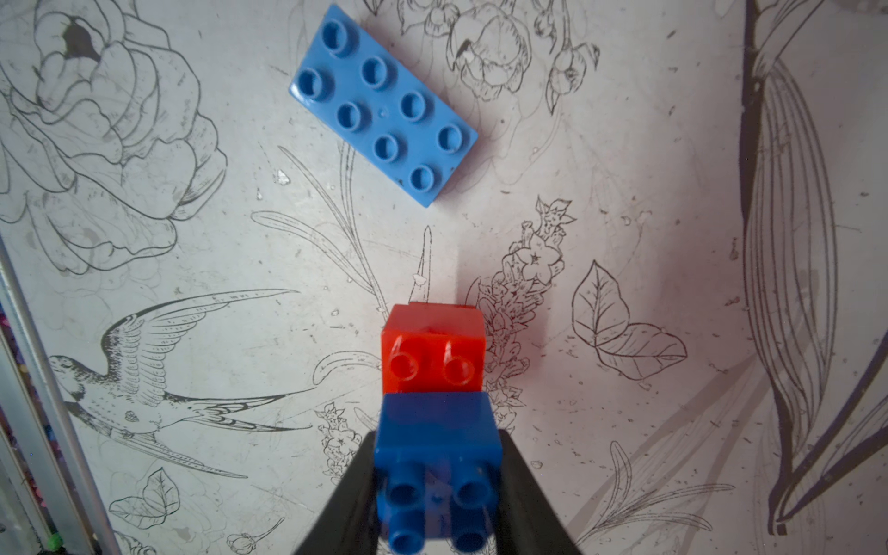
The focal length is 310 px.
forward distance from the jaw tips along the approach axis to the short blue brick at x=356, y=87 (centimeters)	6
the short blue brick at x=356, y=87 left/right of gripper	left
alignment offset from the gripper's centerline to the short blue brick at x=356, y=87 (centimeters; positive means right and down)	[-3, -9]
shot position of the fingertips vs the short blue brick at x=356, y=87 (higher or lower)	lower
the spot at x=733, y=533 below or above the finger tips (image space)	below
